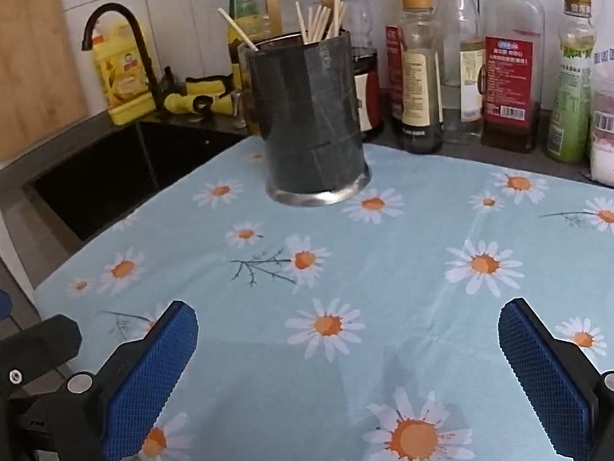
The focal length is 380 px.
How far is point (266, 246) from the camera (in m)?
0.341
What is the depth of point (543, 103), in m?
0.445
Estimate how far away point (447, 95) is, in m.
0.440
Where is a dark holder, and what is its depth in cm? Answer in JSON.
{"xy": [305, 99], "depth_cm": 33.5}
